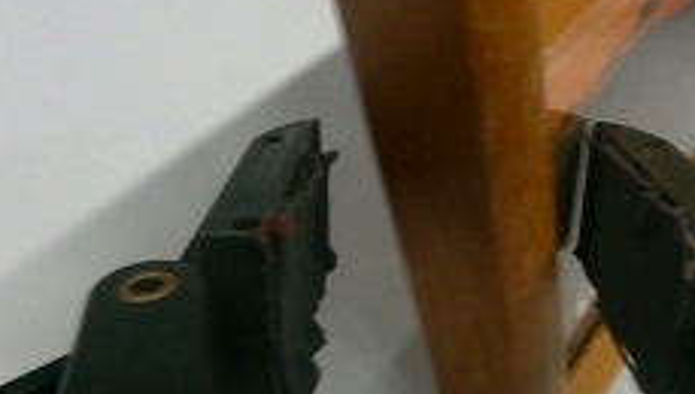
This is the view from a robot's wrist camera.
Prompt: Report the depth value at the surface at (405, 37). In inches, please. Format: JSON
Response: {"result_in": 2.5}

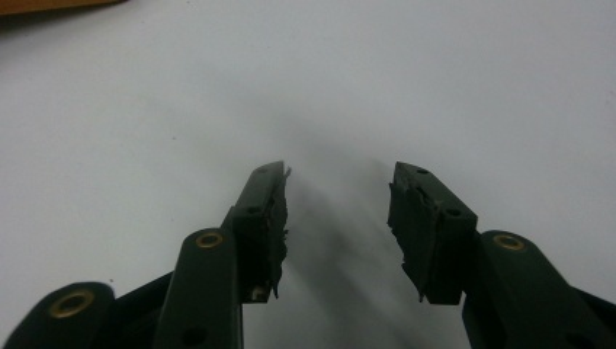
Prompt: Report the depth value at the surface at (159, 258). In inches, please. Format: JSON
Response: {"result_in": 4.2}

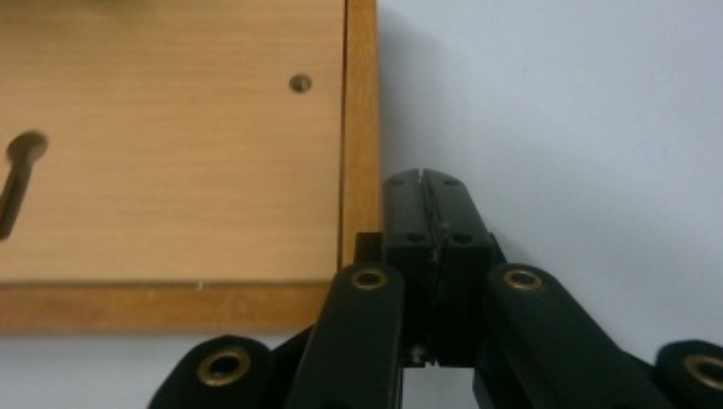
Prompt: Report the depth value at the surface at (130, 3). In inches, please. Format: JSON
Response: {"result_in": 4.5}

